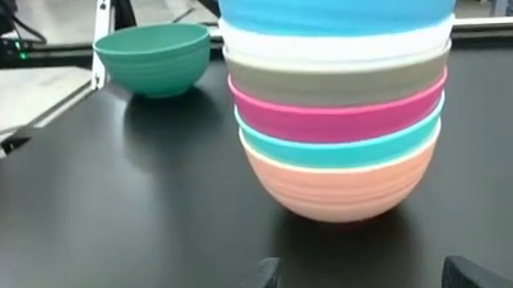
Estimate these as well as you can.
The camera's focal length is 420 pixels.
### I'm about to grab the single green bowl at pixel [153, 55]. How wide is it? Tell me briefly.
The single green bowl at pixel [153, 55] is roughly 12.6cm across.

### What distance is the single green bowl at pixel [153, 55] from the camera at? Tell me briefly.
Looking through the camera, the single green bowl at pixel [153, 55] is about 47.1cm away.

